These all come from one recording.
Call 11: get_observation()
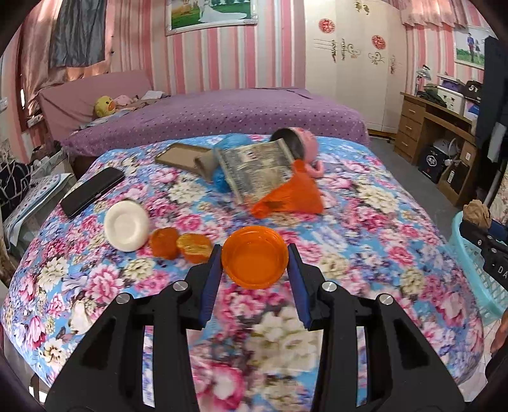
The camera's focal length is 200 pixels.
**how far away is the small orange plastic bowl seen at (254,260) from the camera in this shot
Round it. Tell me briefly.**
Approximately 11 centimetres.

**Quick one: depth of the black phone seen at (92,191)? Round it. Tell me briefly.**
Somewhere near 28 centimetres.

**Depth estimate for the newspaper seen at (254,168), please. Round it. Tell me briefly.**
It's about 26 centimetres away.

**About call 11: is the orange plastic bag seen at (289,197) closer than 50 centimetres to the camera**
yep

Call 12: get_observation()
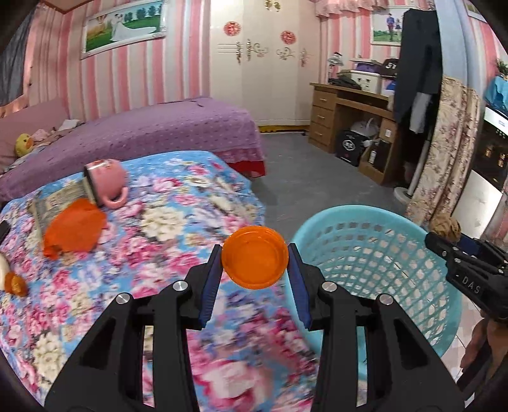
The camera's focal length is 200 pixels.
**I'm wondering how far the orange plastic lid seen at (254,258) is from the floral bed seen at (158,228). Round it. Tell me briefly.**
16 centimetres or so.

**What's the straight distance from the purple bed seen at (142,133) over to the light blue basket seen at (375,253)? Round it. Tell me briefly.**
Straight line: 103 centimetres.

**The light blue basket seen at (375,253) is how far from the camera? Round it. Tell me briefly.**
About 29 centimetres.

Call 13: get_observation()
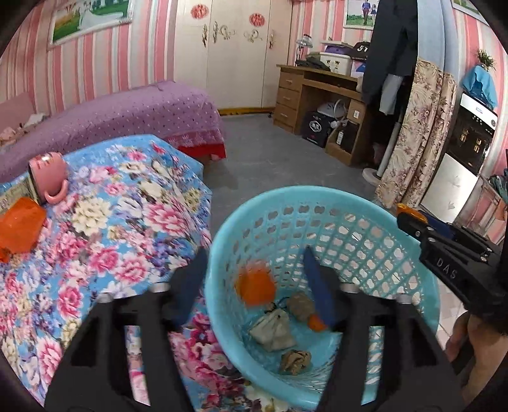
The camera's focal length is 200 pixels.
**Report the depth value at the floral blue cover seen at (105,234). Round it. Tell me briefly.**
I'd say 16 centimetres.

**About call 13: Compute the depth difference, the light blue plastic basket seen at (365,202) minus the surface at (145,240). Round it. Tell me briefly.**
My estimate is 7 centimetres.

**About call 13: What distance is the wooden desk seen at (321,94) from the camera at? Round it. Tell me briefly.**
Estimated at 174 centimetres.

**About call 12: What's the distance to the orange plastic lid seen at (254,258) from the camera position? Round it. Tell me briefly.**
The camera is 11 centimetres from the orange plastic lid seen at (254,258).

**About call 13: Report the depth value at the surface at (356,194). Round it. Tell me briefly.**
The surface at (356,194) sits about 118 centimetres away.

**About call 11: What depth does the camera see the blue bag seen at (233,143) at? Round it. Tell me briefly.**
Estimated at 28 centimetres.

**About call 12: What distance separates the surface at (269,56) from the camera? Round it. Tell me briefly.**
Roughly 198 centimetres.

